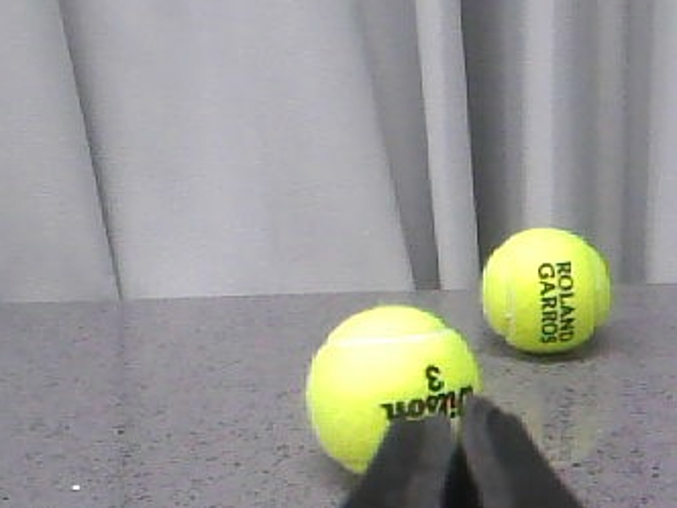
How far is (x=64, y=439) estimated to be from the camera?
47.4cm

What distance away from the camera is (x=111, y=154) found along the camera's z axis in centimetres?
68.0

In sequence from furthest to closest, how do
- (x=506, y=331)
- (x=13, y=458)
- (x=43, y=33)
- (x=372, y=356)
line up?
(x=43, y=33) → (x=506, y=331) → (x=13, y=458) → (x=372, y=356)

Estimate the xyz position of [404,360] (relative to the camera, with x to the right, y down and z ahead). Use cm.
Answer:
(2.5, 4.0, 37.3)

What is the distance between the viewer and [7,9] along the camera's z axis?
64.2cm

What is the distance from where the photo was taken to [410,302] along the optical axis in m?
0.655

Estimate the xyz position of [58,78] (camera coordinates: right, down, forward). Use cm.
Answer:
(-17.5, -11.0, 65.6)

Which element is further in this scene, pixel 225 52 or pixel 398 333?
pixel 225 52

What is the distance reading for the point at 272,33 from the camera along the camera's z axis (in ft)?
2.104

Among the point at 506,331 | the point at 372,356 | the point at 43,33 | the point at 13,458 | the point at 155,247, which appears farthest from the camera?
the point at 155,247

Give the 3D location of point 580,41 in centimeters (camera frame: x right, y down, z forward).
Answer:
(15.6, -13.7, 63.4)

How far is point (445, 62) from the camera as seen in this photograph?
630 mm

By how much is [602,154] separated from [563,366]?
203 millimetres

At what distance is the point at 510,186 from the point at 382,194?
8.8 cm

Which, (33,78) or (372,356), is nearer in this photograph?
(372,356)

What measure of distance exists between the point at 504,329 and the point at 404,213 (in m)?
0.177

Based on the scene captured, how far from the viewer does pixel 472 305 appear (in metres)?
0.638

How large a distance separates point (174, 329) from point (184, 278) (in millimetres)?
72

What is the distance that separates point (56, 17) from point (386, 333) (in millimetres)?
371

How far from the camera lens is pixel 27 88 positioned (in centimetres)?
65.8

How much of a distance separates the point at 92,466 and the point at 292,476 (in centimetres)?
9.0

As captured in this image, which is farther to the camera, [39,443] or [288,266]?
[288,266]

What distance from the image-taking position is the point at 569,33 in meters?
0.628
